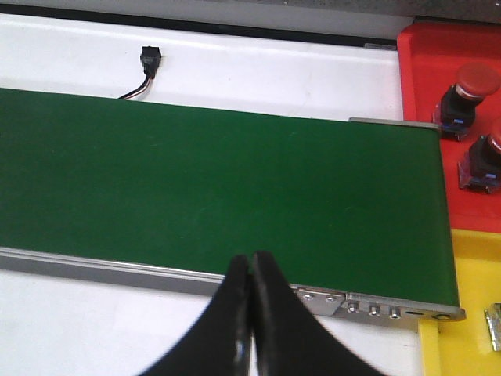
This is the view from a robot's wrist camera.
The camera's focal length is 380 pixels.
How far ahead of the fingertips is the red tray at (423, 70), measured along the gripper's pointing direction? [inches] about 14.4 inches
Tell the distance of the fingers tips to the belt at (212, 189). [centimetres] about 19.2 centimetres
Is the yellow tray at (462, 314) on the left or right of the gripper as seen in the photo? right
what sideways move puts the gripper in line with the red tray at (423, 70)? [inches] right 8.0 inches
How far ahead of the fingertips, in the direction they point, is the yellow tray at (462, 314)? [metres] about 0.109 metres
